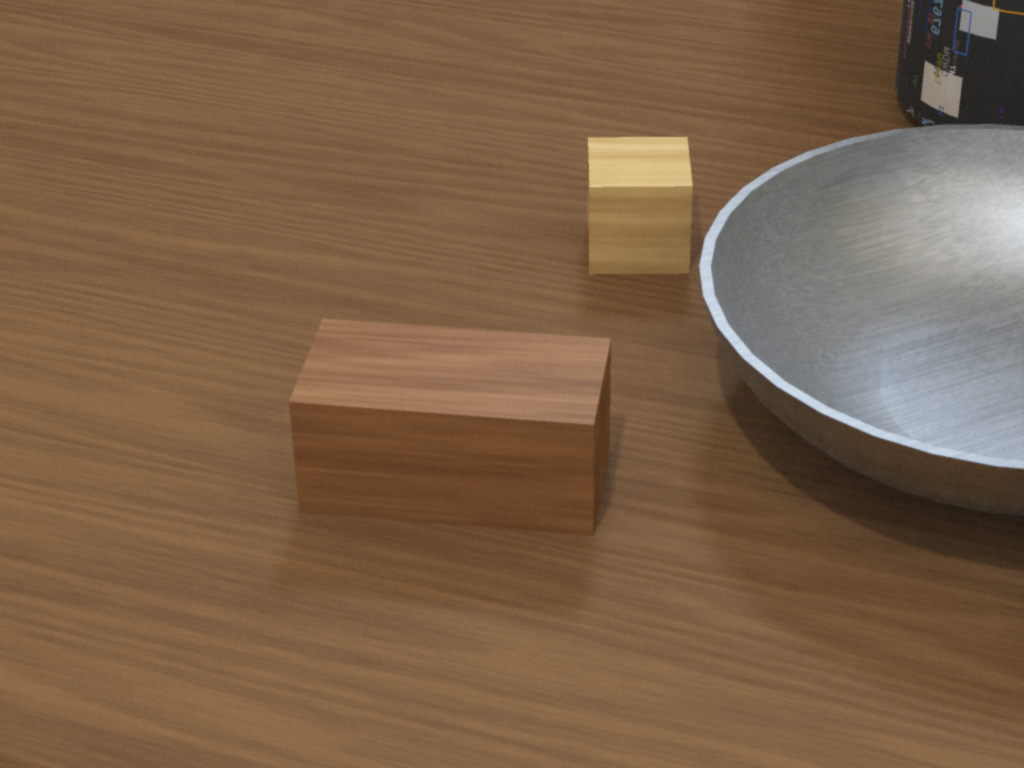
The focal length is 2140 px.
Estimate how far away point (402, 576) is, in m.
0.536
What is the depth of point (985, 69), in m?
0.686
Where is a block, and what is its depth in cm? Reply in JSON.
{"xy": [639, 205], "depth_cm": 63.7}
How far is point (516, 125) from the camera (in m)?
0.730
